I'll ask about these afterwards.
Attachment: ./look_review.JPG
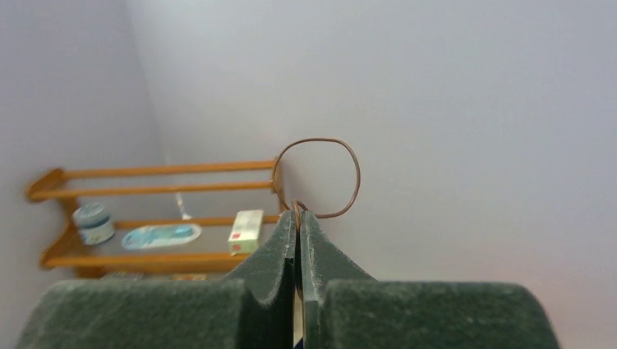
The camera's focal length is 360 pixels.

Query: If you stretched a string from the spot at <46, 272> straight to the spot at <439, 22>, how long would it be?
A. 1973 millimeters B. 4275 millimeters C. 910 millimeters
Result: C
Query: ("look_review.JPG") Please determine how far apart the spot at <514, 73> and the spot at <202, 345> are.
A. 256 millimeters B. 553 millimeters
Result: B
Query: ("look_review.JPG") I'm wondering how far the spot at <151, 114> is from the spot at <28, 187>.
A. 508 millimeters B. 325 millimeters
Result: B
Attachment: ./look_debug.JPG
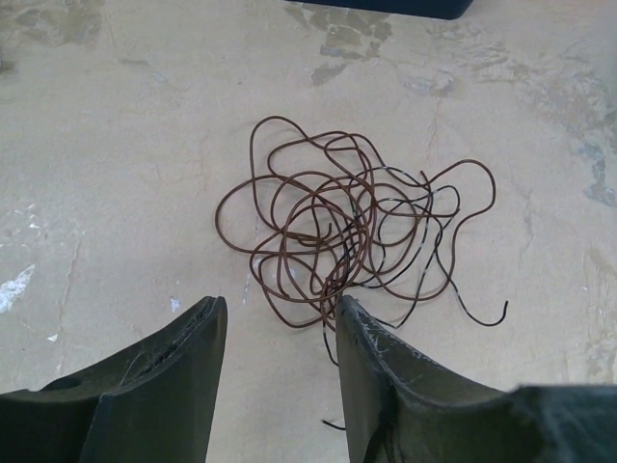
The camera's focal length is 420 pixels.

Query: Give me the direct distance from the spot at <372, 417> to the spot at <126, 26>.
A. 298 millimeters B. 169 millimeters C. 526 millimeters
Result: A
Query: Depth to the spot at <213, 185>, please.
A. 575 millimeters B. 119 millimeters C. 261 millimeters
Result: C
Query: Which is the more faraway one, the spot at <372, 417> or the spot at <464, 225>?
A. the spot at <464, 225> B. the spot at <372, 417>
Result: A
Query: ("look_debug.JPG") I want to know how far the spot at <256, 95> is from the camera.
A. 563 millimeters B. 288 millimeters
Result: B
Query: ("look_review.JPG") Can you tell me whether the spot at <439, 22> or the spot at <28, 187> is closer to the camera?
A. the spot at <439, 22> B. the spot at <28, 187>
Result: A
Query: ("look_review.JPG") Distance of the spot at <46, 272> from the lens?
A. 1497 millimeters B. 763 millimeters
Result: B
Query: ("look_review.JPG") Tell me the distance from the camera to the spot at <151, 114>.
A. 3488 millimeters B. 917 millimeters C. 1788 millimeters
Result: B
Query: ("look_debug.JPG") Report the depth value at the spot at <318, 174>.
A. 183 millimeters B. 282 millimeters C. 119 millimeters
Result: B
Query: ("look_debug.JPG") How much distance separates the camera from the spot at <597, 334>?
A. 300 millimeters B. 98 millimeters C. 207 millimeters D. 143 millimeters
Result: A
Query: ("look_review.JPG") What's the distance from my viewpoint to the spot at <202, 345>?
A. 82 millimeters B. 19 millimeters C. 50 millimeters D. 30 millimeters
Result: D
